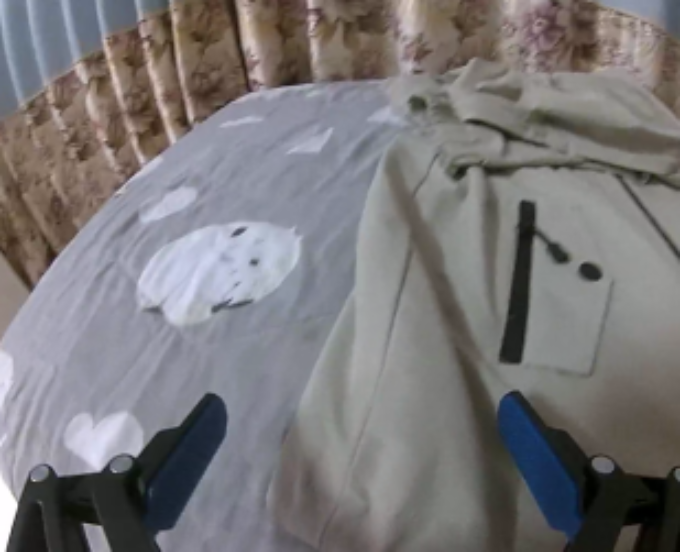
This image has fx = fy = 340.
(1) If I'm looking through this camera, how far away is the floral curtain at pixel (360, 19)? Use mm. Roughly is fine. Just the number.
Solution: 546
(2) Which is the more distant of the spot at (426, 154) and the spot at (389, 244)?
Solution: spot at (426, 154)
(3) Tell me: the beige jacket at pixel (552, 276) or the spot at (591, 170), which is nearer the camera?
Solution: beige jacket at pixel (552, 276)
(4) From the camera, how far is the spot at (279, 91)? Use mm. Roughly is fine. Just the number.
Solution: 555
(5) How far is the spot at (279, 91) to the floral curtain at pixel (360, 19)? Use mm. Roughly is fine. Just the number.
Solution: 239
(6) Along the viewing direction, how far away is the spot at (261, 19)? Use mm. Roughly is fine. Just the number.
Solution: 503
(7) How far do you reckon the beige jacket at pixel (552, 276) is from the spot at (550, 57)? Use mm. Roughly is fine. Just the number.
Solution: 598
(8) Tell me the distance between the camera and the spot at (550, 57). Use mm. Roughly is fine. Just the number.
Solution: 454
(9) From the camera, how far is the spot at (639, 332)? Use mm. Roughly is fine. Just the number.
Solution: 116
